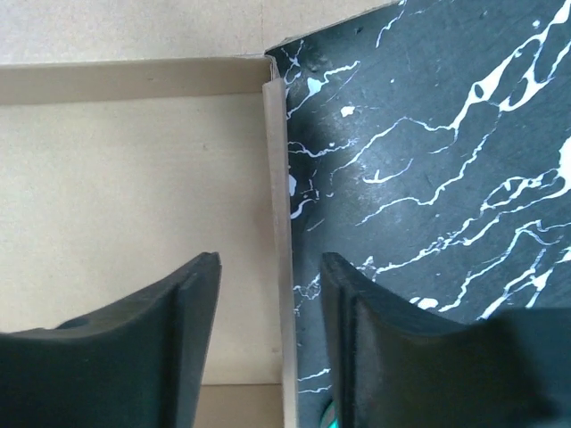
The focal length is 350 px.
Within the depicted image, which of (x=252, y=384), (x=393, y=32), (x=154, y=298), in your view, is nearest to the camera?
(x=154, y=298)

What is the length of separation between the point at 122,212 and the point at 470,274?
0.202 m

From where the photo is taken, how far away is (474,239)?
7.73 inches

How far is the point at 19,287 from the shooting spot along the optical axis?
210 millimetres

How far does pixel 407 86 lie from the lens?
0.174 m

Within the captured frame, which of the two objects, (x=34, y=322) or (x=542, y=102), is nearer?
(x=542, y=102)

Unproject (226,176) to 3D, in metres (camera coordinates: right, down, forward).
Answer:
(-0.032, -0.022, 0.189)

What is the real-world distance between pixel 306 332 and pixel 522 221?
139mm

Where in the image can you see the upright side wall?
(278,232)

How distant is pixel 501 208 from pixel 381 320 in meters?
0.158

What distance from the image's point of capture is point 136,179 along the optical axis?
18.9 centimetres

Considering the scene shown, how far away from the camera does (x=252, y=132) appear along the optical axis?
18.2cm

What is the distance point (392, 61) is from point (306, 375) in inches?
7.53

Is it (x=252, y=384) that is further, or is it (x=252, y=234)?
(x=252, y=384)

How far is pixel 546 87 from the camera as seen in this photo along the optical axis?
6.80 inches

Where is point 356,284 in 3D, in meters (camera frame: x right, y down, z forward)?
(0.020, 0.019, 0.100)

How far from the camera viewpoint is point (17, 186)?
0.629 ft

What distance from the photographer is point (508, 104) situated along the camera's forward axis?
175 mm
